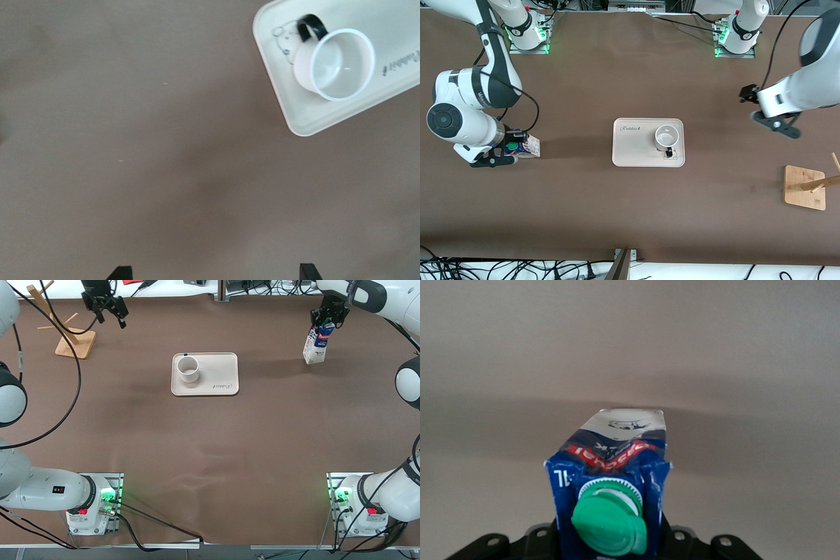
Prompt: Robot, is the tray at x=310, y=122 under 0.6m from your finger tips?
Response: yes

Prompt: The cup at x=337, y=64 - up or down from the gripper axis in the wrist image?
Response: up

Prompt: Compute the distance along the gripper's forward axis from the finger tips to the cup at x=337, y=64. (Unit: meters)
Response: 0.325m

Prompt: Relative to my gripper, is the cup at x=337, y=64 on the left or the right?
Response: right

